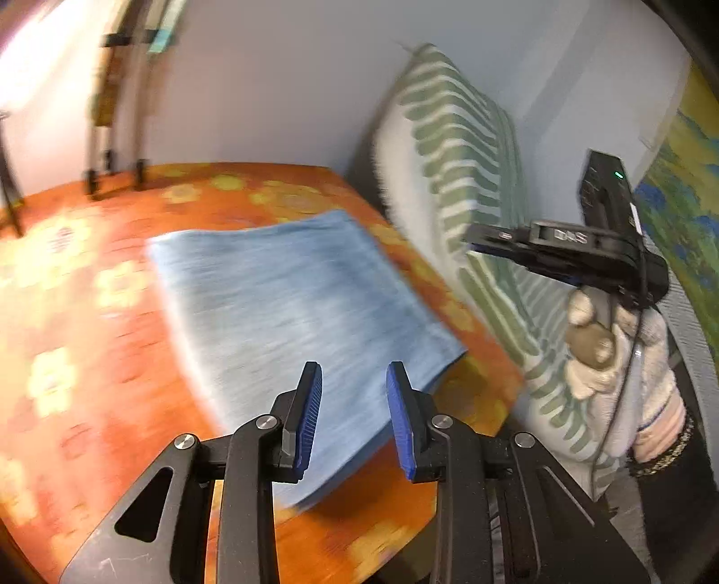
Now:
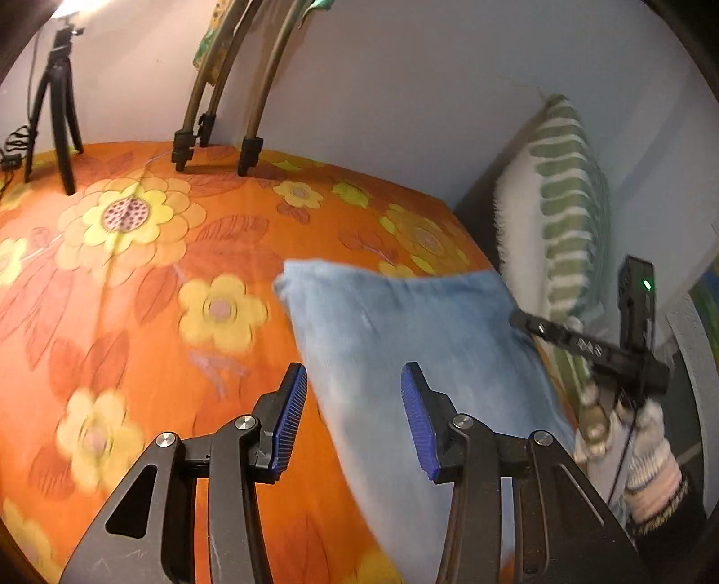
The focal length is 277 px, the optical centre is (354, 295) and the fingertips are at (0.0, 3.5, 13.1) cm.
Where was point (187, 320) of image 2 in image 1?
[101, 295]
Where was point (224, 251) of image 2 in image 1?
[124, 247]
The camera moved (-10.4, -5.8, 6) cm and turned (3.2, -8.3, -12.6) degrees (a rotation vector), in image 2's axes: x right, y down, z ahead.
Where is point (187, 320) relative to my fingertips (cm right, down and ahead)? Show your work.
Match in image 1: (101, 295)
Lens distortion: too large to triangulate
Depth by eye ≈ 16.7 cm
Right of the camera ≈ -11.6 cm
Down from the camera ≈ 1.7 cm
Offset = (right, down, depth) - fingertips = (-11.6, 1.7, 16.7) - (0.0, 3.5, 13.1) = (-11.6, -1.8, 3.6) cm
Between the fingers? no
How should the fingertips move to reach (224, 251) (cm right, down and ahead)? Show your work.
Match in image 1: (124, 247)
Lens distortion: too large to triangulate
Depth by eye ≈ 22.0 cm
Right of the camera ≈ -11.2 cm
Down from the camera ≈ -3.9 cm
Offset = (right, down, depth) - fingertips = (-11.2, -3.9, 22.0) - (0.0, 3.5, 13.1) = (-11.2, -7.4, 8.9) cm
Between the fingers? no
